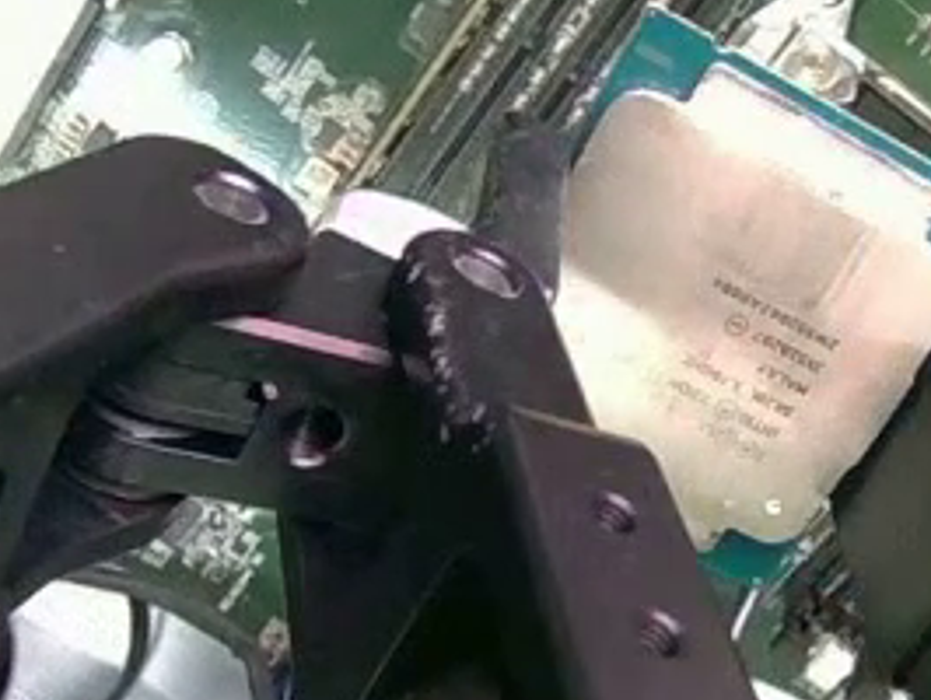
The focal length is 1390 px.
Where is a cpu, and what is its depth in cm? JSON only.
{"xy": [754, 316], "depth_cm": 14.3}
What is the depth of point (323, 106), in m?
0.27
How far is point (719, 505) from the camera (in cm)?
15.2
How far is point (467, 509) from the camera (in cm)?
8.9
